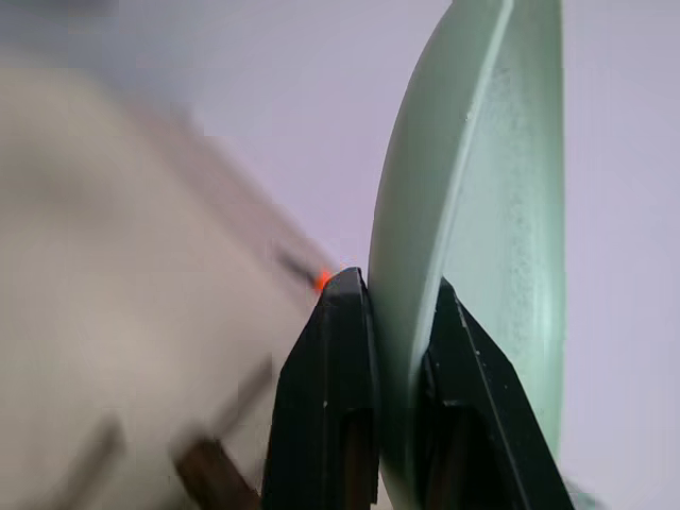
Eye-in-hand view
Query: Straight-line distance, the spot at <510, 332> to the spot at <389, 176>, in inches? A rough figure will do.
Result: approx 6 inches
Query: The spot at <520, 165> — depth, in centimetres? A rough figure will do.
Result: About 19 centimetres from the camera.
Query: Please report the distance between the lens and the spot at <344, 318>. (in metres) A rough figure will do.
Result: Somewhere near 0.07 metres.
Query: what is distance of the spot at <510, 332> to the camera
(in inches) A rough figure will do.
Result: I'd estimate 8 inches.
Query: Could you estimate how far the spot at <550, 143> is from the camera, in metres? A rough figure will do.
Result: I'd estimate 0.19 metres.
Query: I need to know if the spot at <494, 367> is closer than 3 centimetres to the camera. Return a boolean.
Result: False
